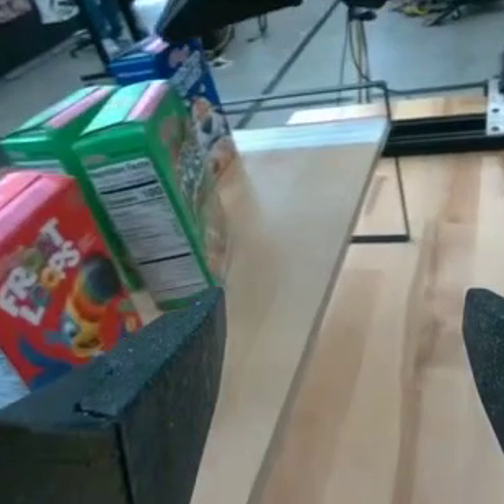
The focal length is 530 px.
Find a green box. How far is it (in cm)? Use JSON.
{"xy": [139, 149], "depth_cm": 28.3}
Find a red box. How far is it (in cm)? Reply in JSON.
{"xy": [5, 286], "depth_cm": 20.1}
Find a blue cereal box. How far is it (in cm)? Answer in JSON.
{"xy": [168, 61], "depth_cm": 40.4}
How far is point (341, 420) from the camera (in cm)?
40.7
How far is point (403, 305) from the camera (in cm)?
49.1
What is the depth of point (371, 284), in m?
0.525
